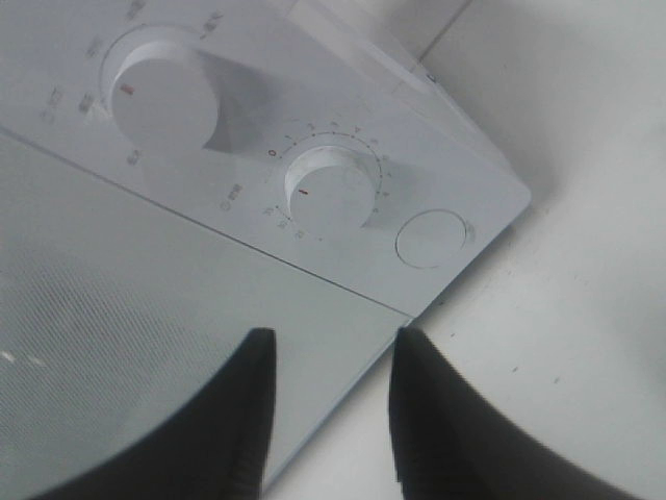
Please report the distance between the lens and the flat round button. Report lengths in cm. 23.9 cm.
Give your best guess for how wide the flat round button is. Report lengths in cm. 3.3 cm.
